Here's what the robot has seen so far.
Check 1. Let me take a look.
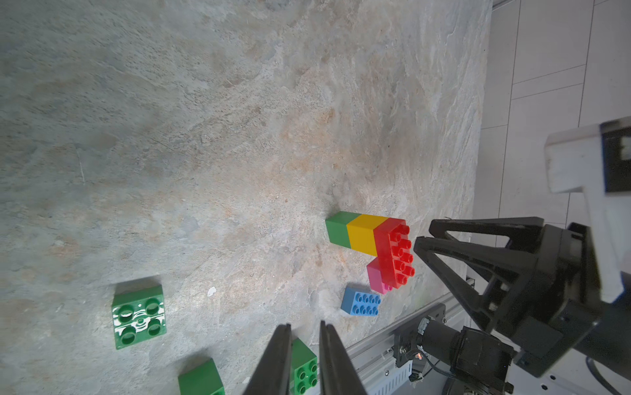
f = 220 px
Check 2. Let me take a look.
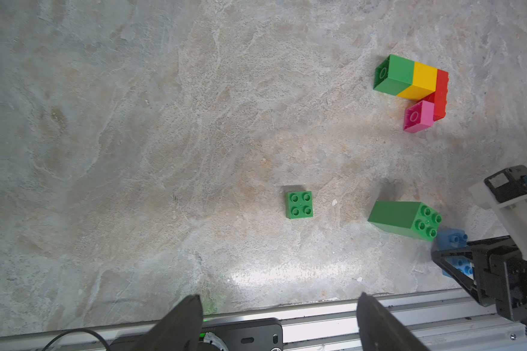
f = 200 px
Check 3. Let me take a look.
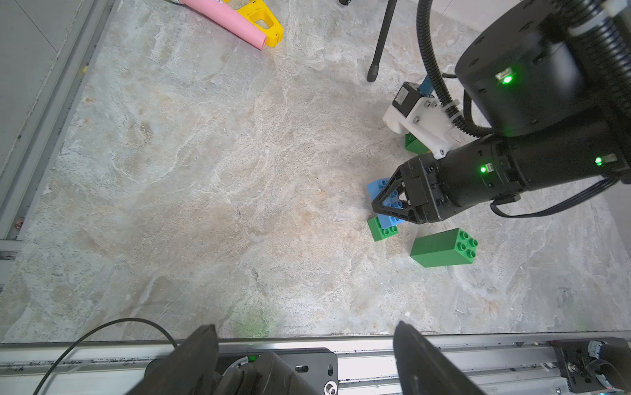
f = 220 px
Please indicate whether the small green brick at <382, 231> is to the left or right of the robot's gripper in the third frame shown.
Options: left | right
right
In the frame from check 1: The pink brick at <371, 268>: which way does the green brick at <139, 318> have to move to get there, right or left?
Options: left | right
right
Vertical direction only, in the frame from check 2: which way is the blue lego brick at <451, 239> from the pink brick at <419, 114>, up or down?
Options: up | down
down
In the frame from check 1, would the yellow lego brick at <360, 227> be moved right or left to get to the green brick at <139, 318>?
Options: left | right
left
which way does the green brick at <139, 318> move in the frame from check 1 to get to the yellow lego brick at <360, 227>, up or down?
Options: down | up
up
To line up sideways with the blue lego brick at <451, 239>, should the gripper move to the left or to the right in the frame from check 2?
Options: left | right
right
